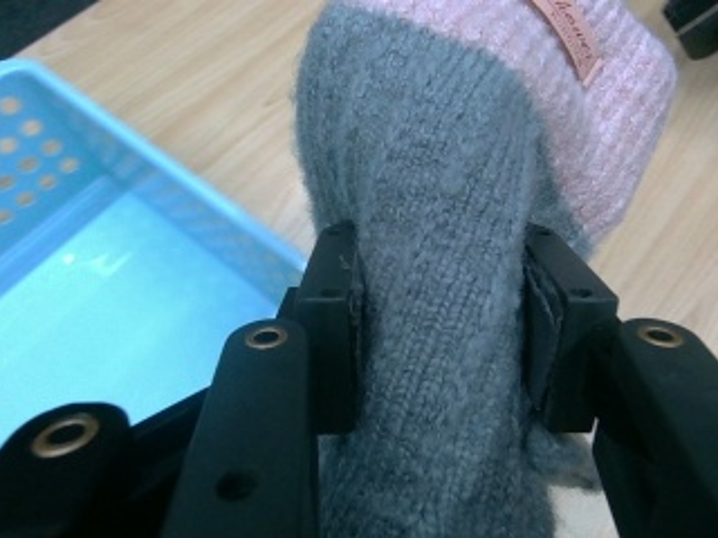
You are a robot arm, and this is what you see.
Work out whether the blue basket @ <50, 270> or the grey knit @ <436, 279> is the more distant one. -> The blue basket.
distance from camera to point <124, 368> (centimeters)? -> 26.9 cm.
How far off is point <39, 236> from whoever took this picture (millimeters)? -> 307 mm.
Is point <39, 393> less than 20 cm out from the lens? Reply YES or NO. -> NO.
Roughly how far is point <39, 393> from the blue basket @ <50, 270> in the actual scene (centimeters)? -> 7.3 cm.
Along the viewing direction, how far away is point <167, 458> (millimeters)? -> 65 mm.
